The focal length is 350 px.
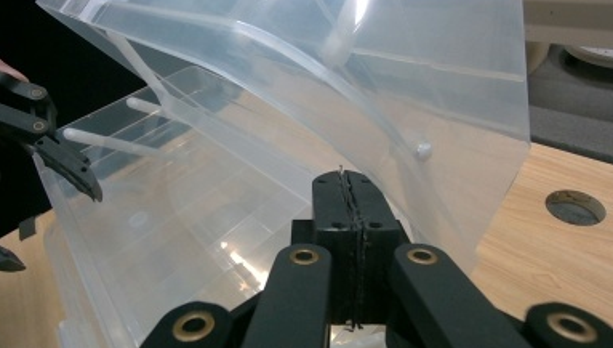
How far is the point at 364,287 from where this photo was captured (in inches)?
3.14

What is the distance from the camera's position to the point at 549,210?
345 mm

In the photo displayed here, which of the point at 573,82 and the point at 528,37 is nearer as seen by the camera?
the point at 528,37

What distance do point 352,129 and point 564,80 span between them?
1.849 m

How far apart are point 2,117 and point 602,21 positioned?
1426mm

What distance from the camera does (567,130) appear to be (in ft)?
4.166

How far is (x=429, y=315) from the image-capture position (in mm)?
54

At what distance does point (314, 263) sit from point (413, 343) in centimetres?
2.3

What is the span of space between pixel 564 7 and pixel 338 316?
1.407 m

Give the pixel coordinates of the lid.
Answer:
(357, 58)

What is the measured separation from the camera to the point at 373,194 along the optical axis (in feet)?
0.311

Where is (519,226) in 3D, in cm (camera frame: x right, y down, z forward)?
(21.0, 5.2, 33.7)

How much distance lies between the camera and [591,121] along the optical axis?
1280 millimetres

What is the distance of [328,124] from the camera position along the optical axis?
0.292 feet

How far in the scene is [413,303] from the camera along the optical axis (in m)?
0.059

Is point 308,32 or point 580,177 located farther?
point 580,177

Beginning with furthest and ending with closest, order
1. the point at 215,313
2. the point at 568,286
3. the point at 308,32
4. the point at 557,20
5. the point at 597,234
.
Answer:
the point at 557,20
the point at 597,234
the point at 568,286
the point at 308,32
the point at 215,313

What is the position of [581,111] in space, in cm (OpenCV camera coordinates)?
(107.4, -24.4, 133.2)
